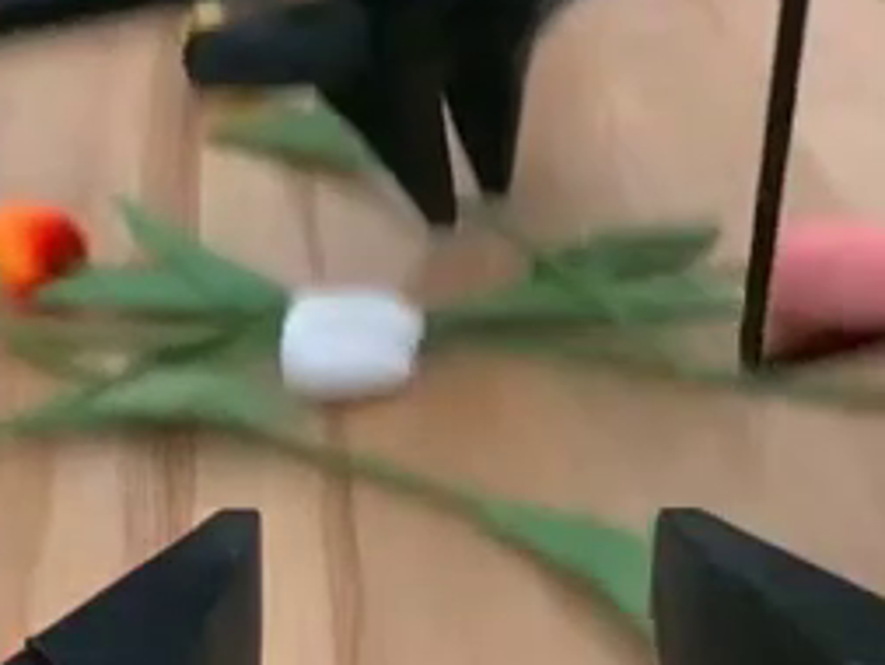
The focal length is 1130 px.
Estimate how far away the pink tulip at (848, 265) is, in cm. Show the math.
True size: about 3.4 cm
Endpoints: (848, 222), (848, 334)
Size in the image = 334 - 222 = 112 px
Depth = focal length * true size / size in the image = 1130 * 3.4 / 112 = 34.3 cm
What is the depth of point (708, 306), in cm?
36.8
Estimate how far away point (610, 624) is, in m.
0.29
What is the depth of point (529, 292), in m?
0.37
